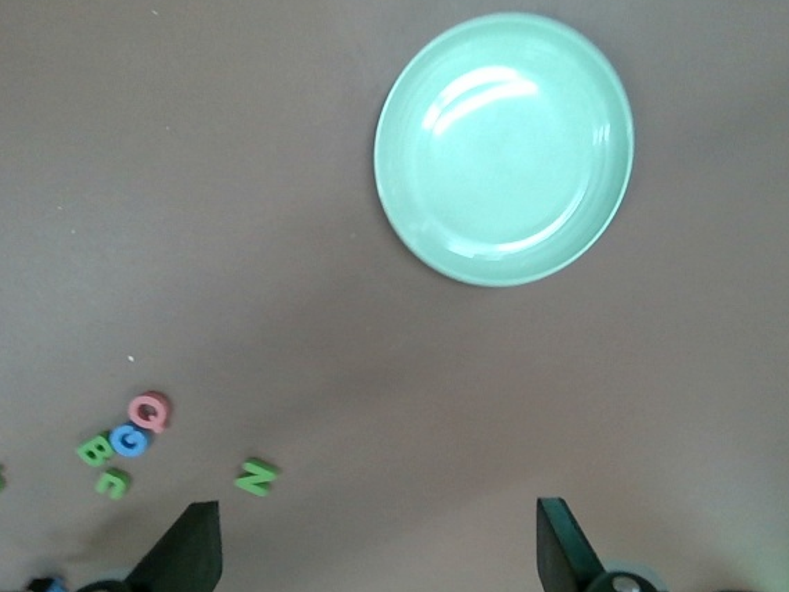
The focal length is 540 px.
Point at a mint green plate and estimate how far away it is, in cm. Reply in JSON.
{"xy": [504, 144], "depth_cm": 42.5}
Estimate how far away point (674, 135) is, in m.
0.428
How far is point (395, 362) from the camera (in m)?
0.480
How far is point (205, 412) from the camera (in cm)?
49.0
